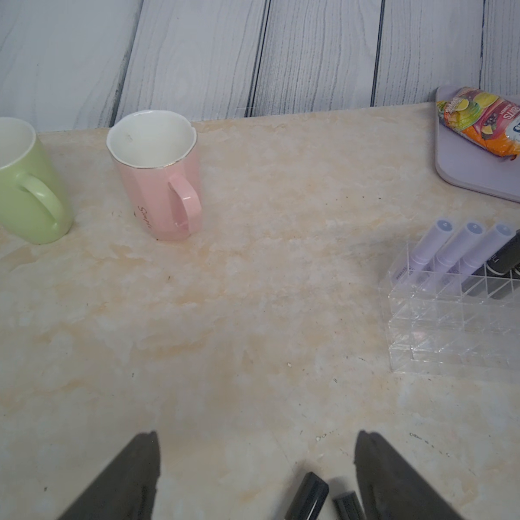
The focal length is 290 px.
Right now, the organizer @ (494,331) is 13.0 inches from the gripper tips.
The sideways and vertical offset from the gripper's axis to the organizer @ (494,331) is 10.1 inches right and 3.8 inches down.
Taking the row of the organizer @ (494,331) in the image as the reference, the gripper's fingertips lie below it.
